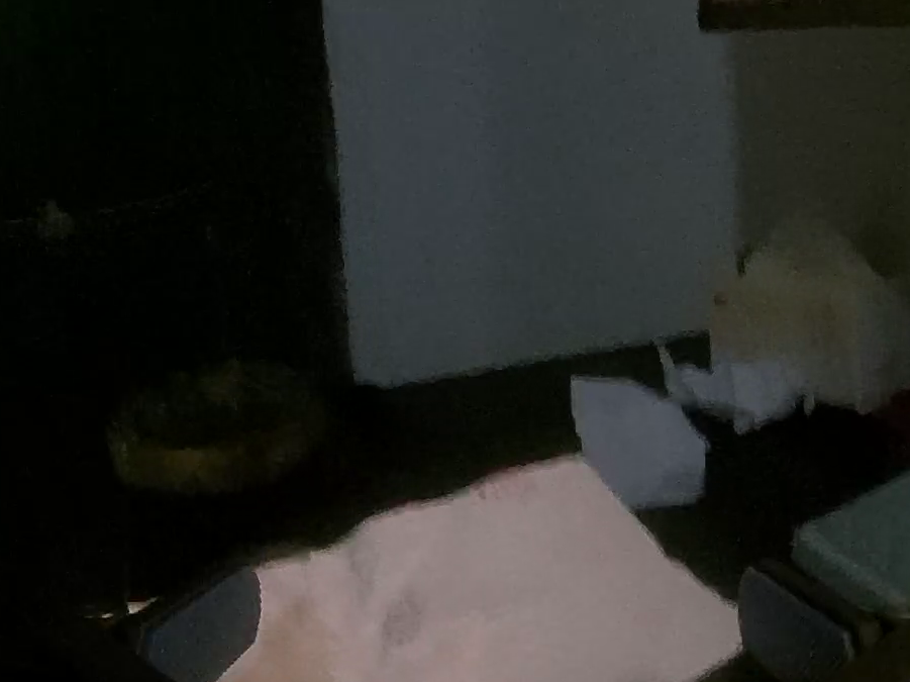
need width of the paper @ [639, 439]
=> To grasp the paper @ [639, 439], the gripper must open about 7.0 cm.
